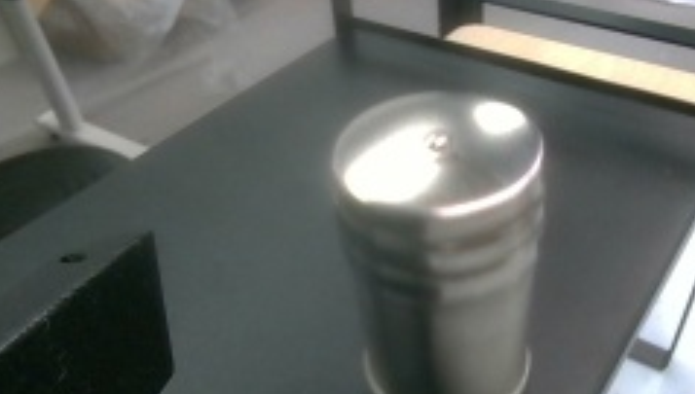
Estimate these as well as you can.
distance from camera to the surface at (395, 261): 11.3 cm
distance from camera to the surface at (1, 176): 96.3 cm
distance from camera to the surface at (16, 53): 162.5 cm
distance from camera to the surface at (477, 68): 30.1 cm
distance from camera to the surface at (389, 118): 12.6 cm
distance from camera to the surface at (512, 211): 10.7 cm
